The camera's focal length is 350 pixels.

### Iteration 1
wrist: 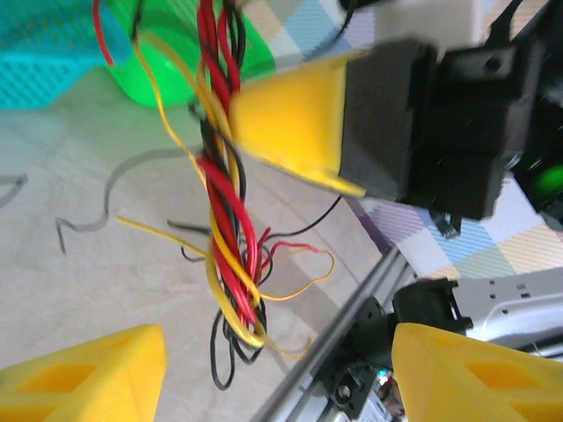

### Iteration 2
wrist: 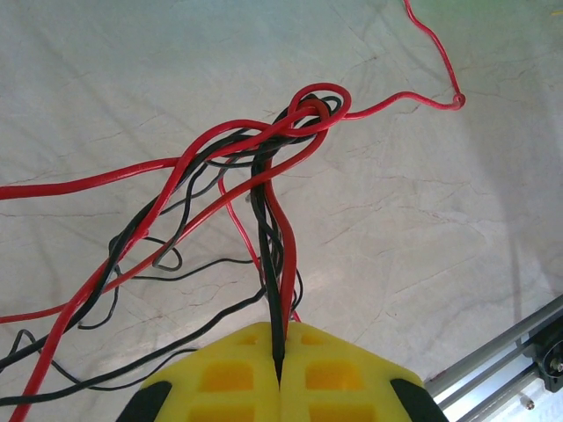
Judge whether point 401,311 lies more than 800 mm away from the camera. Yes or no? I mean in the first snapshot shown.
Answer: No.
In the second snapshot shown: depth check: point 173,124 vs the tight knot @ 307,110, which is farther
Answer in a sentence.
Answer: When point 173,124 and the tight knot @ 307,110 are compared by camera distance, the farther is point 173,124.
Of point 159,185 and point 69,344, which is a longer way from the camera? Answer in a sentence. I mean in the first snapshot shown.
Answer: Comparing point 69,344 and point 159,185, the more distant object is point 159,185.
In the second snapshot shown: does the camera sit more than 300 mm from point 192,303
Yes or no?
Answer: No.
